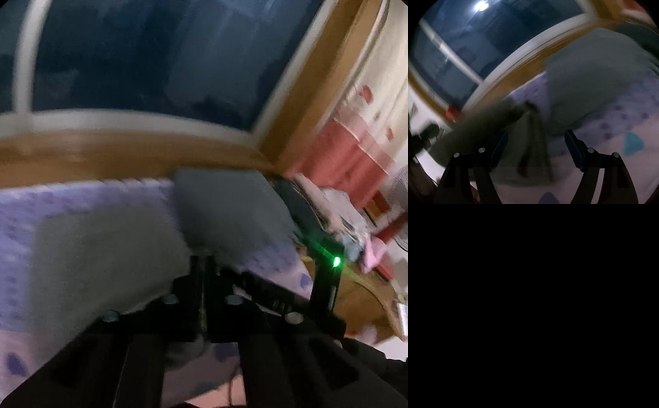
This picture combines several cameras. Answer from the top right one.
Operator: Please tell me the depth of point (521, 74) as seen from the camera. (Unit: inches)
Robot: Maybe 14.8 in.
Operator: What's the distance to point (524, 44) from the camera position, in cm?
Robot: 36.3 cm.
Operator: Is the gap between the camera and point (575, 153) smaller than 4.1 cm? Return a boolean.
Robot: false
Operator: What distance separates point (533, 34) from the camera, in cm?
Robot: The camera is 32.5 cm from point (533, 34).
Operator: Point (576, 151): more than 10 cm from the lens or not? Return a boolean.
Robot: false
